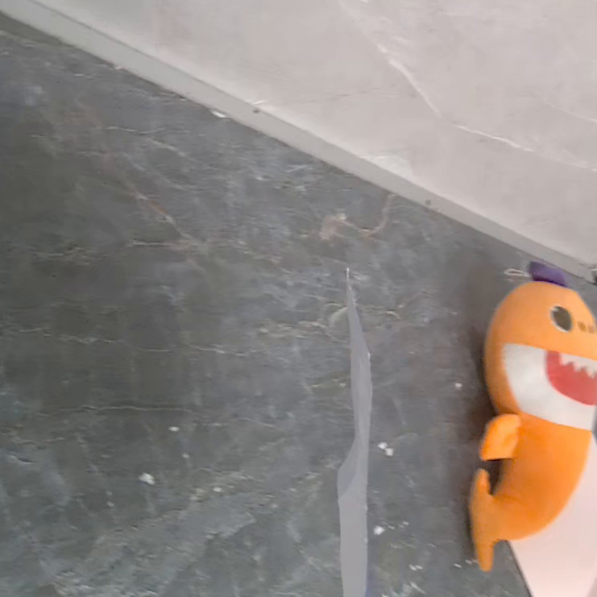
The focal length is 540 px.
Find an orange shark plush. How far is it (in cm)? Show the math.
Pixel: (547, 359)
Edges: (528, 536), (554, 269)
Size in the image = √((554 − 528)² + (536 − 269)²) = 268 px
Actual size ≈ 21.1 cm
Depth = focal length × actual size ÷ size in the image = 540 × 21.1 ÷ 268 = 42.5 cm
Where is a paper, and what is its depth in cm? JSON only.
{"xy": [585, 557], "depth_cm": 51.9}
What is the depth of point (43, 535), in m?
0.225
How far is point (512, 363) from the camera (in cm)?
43.0
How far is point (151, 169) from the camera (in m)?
0.309
